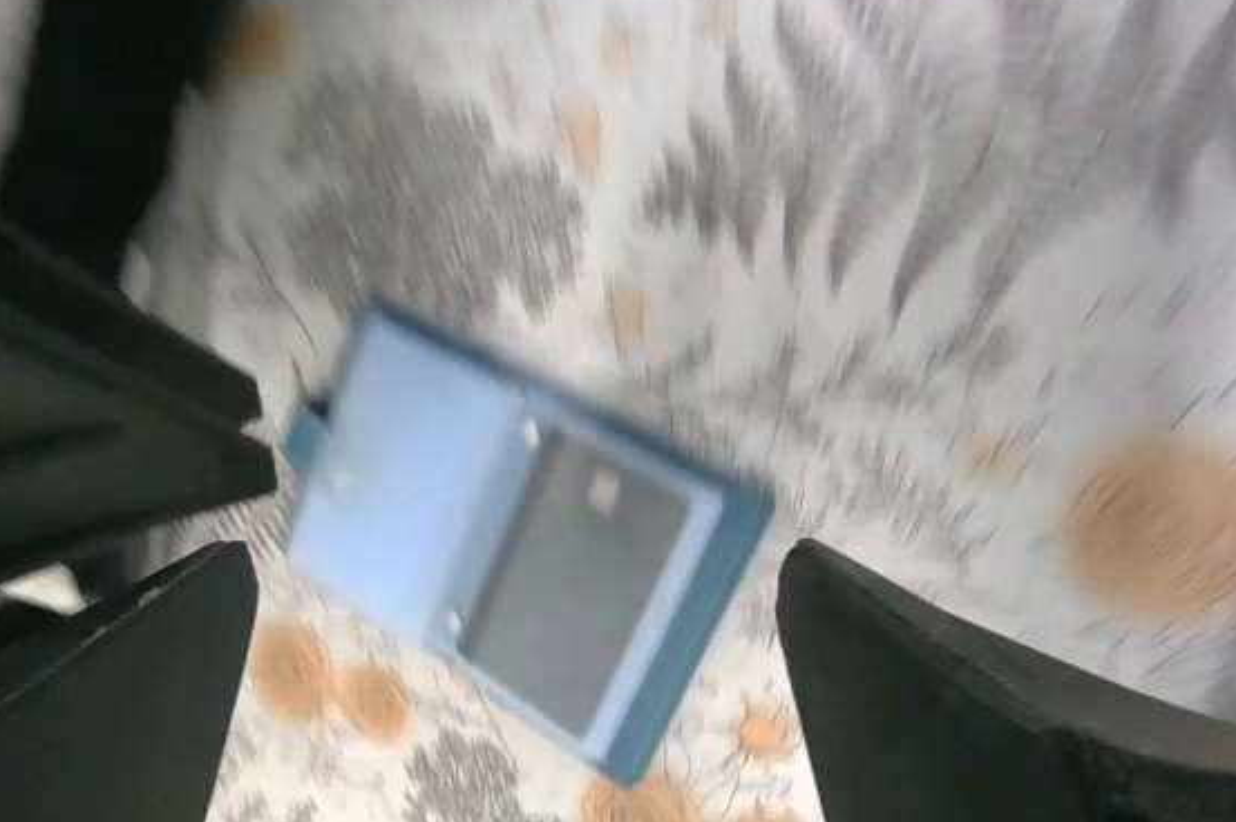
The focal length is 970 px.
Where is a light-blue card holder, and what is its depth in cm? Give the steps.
Pixel: (517, 532)
Opposite edges: (438, 656), (576, 396)
Apparent size = sqrt((576 - 438)^2 + (656 - 396)^2) = 294 px
Physical size: about 10.0 cm
Distance from the camera = focal length * physical size / apparent size = 970 * 10.0 / 294 = 33.0 cm
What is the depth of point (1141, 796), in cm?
6.2
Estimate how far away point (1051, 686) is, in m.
0.09
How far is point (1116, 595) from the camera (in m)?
0.24
